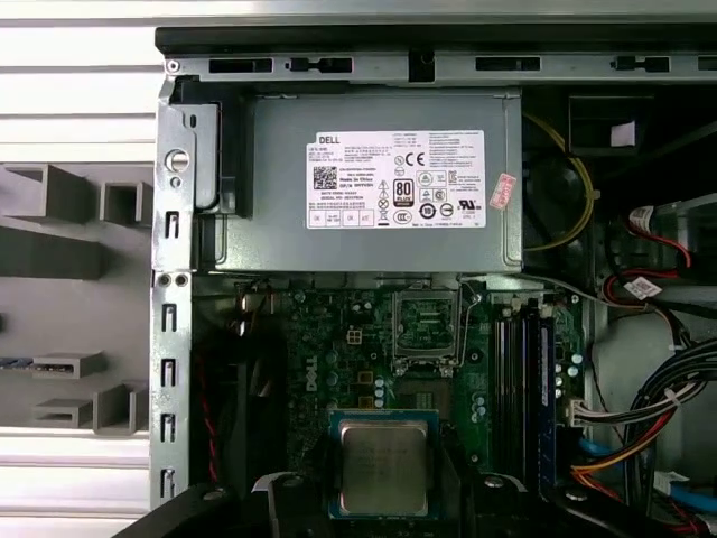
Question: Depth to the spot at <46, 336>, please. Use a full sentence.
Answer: The camera is separated from the spot at <46, 336> by 348 mm.

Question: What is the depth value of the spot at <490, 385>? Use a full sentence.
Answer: The distance between the lens and the spot at <490, 385> is 327 mm.

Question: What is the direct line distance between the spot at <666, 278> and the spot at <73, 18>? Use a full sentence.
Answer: From the spot at <666, 278> to the spot at <73, 18> it is 484 mm.

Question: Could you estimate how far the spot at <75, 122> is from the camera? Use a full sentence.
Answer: In this image, the depth of the spot at <75, 122> is roughly 360 mm.

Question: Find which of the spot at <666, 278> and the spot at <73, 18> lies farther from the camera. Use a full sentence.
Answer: Depth comparison of the spot at <666, 278> and the spot at <73, 18>: the farther is the spot at <73, 18>.

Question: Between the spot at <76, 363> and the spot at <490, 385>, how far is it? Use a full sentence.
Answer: distance from the spot at <490, 385> to the spot at <76, 363> is roughly 305 mm

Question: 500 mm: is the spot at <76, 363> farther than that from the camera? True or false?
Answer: False

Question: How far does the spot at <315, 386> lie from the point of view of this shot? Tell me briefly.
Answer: The spot at <315, 386> is at a depth of 331 mm.

